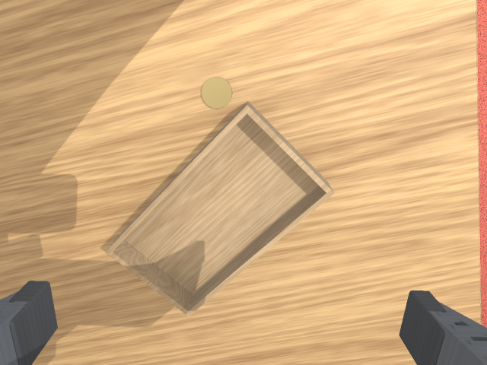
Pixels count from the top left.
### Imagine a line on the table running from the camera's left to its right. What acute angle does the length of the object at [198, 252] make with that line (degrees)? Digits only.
46

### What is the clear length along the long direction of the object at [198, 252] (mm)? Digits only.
148

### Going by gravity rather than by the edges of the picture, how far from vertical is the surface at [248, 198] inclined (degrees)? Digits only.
90

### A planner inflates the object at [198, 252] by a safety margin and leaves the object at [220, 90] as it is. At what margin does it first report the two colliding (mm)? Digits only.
9

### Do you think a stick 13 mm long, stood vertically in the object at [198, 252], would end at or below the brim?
Yes.

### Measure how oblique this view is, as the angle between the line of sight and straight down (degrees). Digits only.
20

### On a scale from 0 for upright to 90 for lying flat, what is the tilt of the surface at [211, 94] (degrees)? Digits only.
90

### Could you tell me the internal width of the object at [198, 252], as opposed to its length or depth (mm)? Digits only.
78

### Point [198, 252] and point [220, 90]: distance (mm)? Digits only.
132

